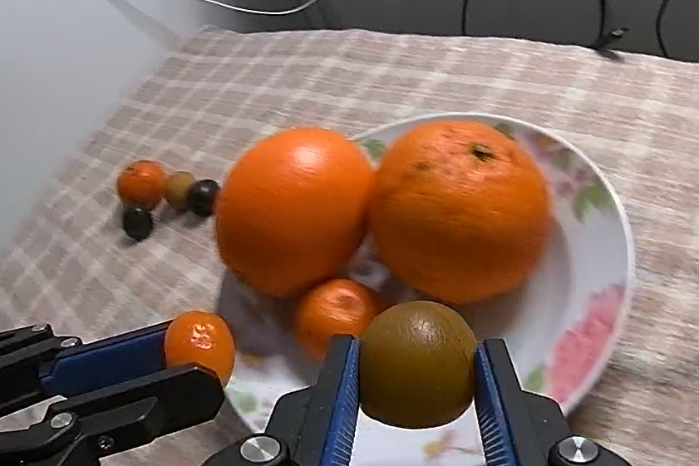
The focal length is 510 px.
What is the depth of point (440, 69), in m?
0.339
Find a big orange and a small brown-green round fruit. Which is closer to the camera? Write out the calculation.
Big orange: pixel (460, 206), depth: about 17.4 cm
Small brown-green round fruit: pixel (415, 364), depth: about 11.0 cm
Compare the depths: 11.0 < 17.4
Answer: small brown-green round fruit
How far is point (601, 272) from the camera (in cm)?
17.9
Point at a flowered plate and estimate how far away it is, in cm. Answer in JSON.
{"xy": [563, 322], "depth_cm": 18.0}
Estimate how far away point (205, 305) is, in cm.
26.0
